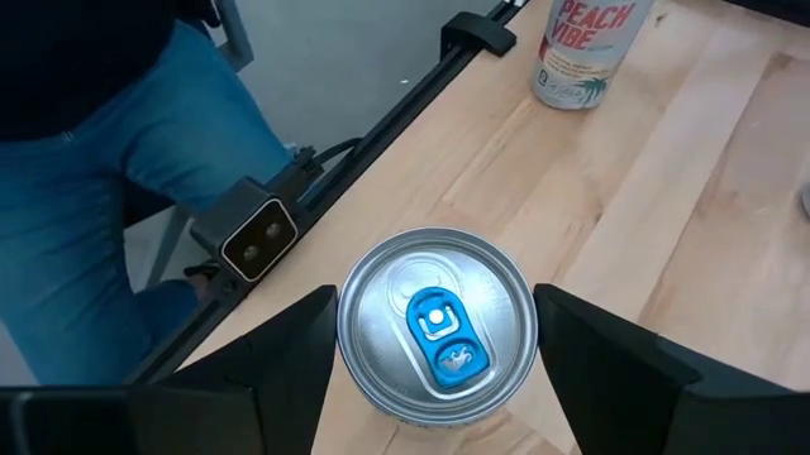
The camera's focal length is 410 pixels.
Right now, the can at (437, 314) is 7 millimeters from the gripper tips.
